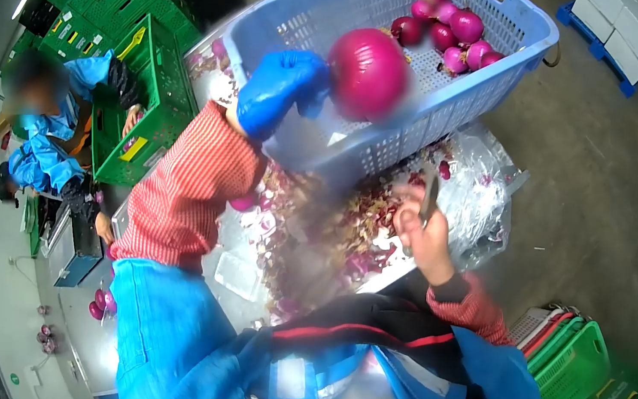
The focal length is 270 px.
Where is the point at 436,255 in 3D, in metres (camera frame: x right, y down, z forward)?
(0.157, 0.076, 0.324)

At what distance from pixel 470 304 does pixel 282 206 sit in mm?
460

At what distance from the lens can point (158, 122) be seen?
0.62 meters

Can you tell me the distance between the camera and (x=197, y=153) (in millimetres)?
221

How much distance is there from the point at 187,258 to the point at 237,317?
0.40 metres

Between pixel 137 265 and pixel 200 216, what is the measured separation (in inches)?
3.82

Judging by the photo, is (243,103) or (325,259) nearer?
(243,103)

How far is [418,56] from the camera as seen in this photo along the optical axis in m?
0.61

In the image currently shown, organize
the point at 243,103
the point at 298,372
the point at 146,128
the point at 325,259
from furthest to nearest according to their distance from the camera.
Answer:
the point at 146,128
the point at 325,259
the point at 243,103
the point at 298,372

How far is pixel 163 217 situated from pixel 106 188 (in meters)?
1.10

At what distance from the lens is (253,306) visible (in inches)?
24.26

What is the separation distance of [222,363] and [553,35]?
2.168ft

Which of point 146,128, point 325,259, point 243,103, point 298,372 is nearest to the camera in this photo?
point 298,372

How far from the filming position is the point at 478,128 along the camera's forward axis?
54.5 centimetres

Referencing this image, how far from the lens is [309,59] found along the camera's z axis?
22.3cm

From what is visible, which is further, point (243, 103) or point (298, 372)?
point (243, 103)

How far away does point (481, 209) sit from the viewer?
46.7 centimetres

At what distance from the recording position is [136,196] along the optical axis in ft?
0.80

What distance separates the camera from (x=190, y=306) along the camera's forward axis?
219mm

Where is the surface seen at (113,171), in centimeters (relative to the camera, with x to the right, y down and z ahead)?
(-68.9, -8.8, 68.3)

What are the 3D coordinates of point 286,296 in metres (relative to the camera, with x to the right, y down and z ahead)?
(-0.079, 0.230, 0.593)

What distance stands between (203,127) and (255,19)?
0.40m
